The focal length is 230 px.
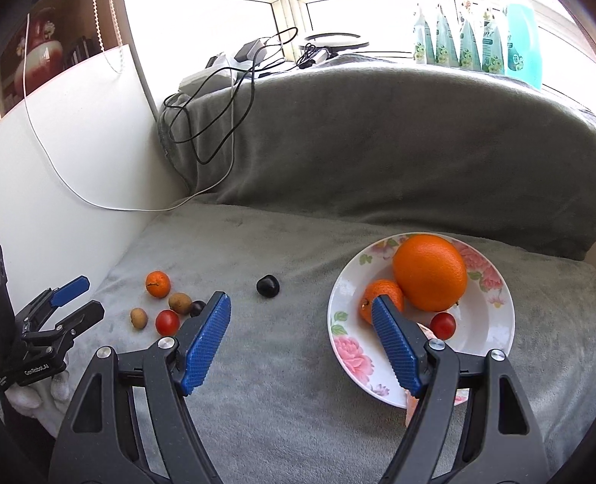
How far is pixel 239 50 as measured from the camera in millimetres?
331

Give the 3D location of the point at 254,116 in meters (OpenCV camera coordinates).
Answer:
(-0.061, -0.174, 0.288)

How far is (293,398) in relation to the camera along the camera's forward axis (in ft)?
0.552

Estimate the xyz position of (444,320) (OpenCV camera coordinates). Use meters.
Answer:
(0.125, 0.068, 0.164)

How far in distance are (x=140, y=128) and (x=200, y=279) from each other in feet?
1.119

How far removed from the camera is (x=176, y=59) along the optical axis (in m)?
0.349

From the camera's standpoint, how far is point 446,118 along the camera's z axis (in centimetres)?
18.5

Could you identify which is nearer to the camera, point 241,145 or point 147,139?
point 241,145

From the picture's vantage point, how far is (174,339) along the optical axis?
73 mm

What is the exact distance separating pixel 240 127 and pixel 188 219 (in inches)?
7.69

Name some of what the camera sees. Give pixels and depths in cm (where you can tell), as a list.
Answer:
- plate (495, 330)
- small mandarin (384, 286): 18.1 cm
- cherry tomato (442, 325): 16.3 cm

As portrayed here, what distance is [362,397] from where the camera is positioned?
157mm

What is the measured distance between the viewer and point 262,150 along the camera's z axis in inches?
12.70

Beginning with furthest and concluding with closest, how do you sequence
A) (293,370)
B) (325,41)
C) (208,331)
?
1. (325,41)
2. (293,370)
3. (208,331)

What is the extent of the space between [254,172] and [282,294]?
0.207m

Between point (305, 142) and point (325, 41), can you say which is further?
point (325, 41)

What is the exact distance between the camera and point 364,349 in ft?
0.571

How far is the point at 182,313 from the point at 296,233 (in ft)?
0.598
